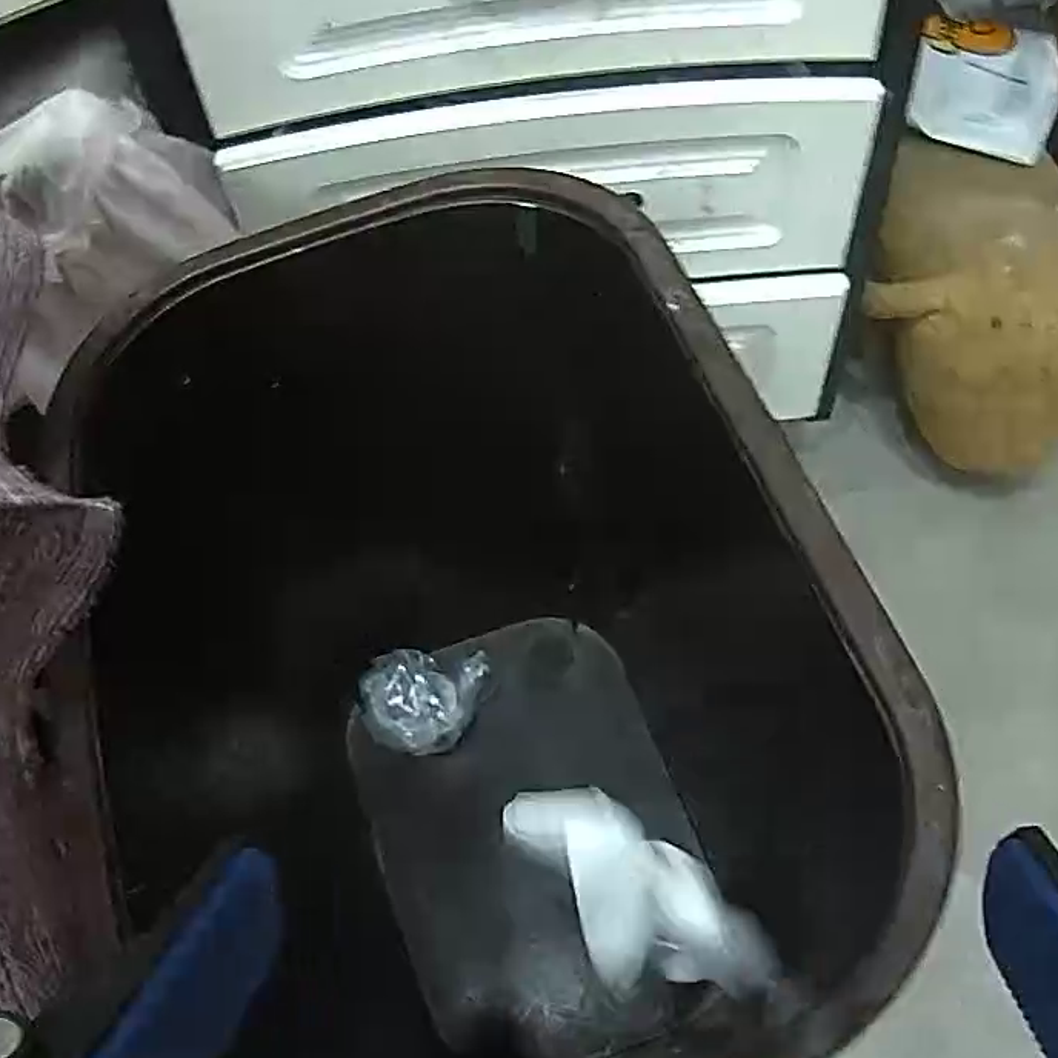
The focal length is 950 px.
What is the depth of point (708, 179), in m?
0.586
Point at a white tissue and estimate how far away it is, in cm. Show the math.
Location: (649, 908)
Endpoints: (586, 942), (684, 852)
Apparent span = √((684 - 586)² + (942 - 852)²) = 133 px
Actual span ≈ 6.4 cm
Distance from the camera = focal length · actual span / apparent span = 950 · 6.4 / 133 = 45.7 cm
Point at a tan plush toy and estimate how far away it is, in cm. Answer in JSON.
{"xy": [992, 289], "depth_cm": 72.3}
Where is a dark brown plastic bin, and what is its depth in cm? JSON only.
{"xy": [454, 408], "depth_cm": 38.3}
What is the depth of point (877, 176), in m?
0.624
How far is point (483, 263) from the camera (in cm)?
32.5
